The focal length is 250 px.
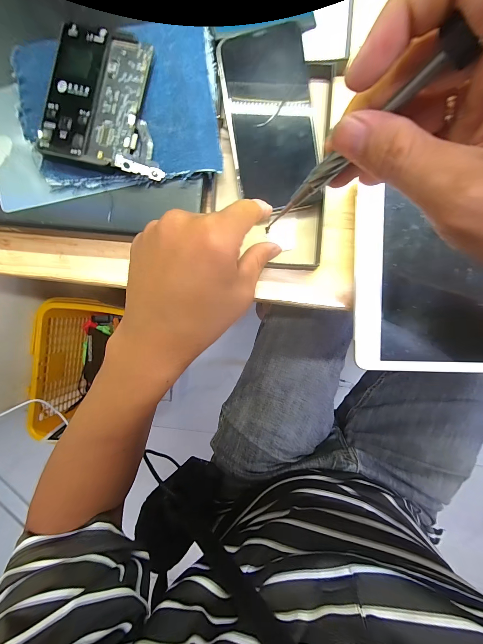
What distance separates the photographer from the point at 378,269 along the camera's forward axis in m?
0.21

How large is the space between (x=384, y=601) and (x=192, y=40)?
44.8cm

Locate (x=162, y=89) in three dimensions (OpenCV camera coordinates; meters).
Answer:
(-0.065, -0.190, 0.207)

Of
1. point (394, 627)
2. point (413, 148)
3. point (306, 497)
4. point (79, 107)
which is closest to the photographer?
point (413, 148)

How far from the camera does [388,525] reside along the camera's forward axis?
0.884ft

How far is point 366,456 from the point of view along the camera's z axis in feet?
1.20

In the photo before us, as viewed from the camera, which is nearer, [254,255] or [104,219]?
[254,255]

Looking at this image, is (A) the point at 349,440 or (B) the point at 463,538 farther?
(B) the point at 463,538

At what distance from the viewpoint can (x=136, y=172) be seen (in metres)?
0.20

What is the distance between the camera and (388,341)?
212 millimetres

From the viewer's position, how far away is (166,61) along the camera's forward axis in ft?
0.68

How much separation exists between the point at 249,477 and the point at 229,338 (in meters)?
0.56

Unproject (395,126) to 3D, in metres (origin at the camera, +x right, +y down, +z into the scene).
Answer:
(0.064, -0.081, 0.105)

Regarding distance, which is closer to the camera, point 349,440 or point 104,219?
point 104,219

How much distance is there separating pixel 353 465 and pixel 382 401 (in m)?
0.14

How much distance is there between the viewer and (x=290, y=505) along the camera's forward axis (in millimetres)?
291

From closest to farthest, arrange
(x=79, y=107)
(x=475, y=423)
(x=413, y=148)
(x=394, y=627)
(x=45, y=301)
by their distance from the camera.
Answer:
(x=413, y=148) → (x=394, y=627) → (x=79, y=107) → (x=475, y=423) → (x=45, y=301)

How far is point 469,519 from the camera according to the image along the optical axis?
3.334ft

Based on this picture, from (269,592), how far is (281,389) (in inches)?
7.60

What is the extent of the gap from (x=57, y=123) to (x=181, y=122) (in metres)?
0.10

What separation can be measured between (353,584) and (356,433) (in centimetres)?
26.4

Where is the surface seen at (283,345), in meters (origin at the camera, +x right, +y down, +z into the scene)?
(0.057, 0.033, 0.348)

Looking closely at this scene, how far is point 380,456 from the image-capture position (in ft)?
1.26
